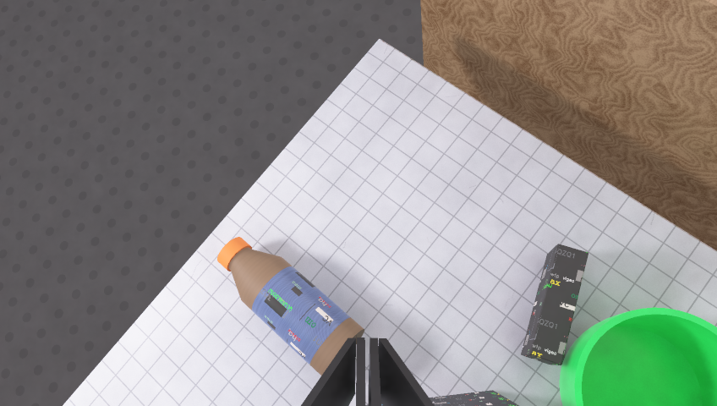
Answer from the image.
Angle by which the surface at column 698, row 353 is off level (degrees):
84
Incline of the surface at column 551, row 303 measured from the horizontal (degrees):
0
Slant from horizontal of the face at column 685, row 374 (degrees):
0
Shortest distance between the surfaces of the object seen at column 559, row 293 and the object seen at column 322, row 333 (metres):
0.132
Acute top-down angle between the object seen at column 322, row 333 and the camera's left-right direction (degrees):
40
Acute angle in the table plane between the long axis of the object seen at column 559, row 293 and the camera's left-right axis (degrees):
71
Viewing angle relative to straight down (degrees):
18
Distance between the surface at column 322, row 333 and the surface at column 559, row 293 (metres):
0.189
